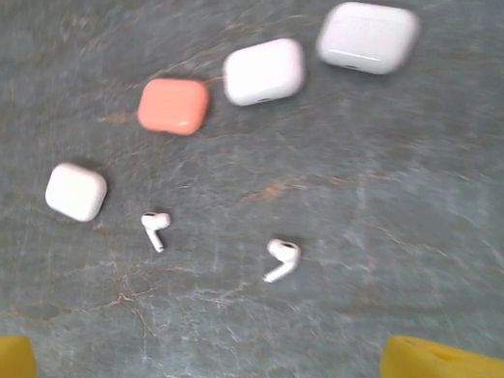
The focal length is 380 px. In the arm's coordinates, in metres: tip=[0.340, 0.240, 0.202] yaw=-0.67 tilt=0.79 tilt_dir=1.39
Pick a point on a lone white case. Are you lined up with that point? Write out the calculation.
Lone white case: at (77, 191)
Where the gripper would land if lowered straight down: (320, 316)
Error right in the image ≈ -0.192 m
Error up in the image ≈ 0.103 m
Image right, in the arm's axes = (cos(yaw), sin(yaw)) = (cos(-0.67), sin(-0.67)) = (0.784, -0.621)
Image up, in the arm's axes = (-sin(yaw), cos(yaw)) = (0.621, 0.784)
Move = error right * image right + error up * image up = -0.192 * (0.784, -0.621) + 0.103 * (0.621, 0.784) = (-0.087, 0.200) m
New position = tip + move = (0.340, 0.240) + (-0.087, 0.200) = (0.253, 0.440) m
Distance to move = sqrt((-0.087)^2 + 0.200^2) = 0.218 m
Lined up (within 0.02 m)? 0.218 >= 0.02, so no
